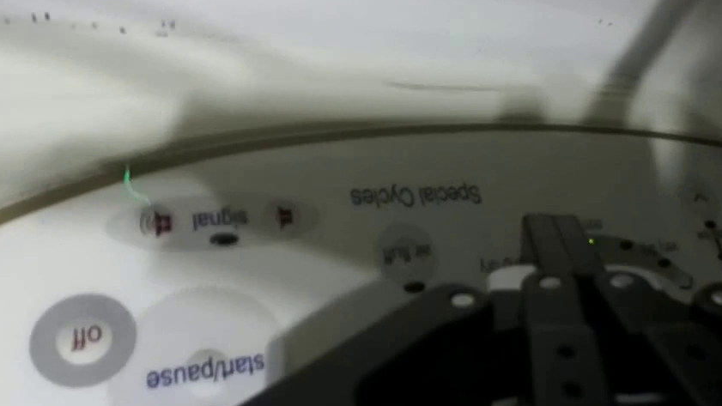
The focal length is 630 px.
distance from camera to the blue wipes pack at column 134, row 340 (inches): not in view
the panel at column 418, row 159 vs the spot at pixel column 714, row 118 farther: spot at pixel column 714, row 118
